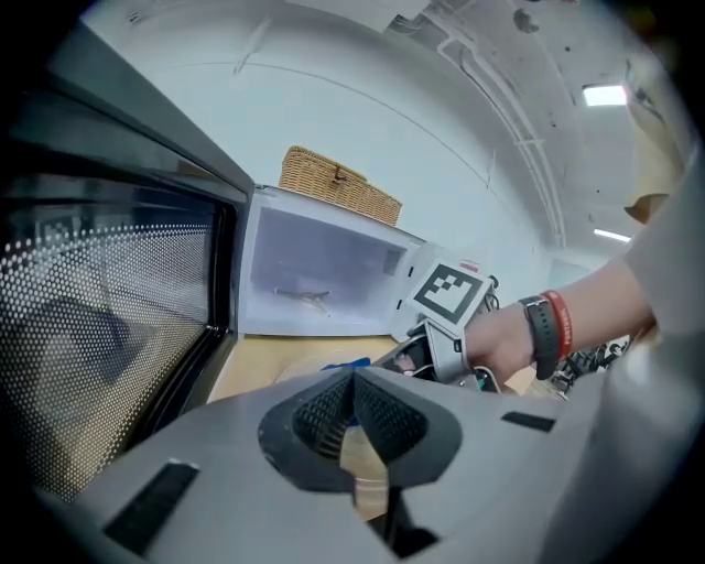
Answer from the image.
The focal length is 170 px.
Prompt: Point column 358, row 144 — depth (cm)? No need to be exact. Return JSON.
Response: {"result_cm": 99}

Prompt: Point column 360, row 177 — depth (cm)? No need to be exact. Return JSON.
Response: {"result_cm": 33}

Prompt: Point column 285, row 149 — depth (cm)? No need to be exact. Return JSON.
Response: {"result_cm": 86}

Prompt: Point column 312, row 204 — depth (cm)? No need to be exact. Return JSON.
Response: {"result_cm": 23}

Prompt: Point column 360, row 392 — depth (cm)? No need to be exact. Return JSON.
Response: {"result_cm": 9}

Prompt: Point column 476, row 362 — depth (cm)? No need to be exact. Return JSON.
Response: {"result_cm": 12}

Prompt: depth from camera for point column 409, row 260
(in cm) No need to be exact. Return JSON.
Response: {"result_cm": 35}

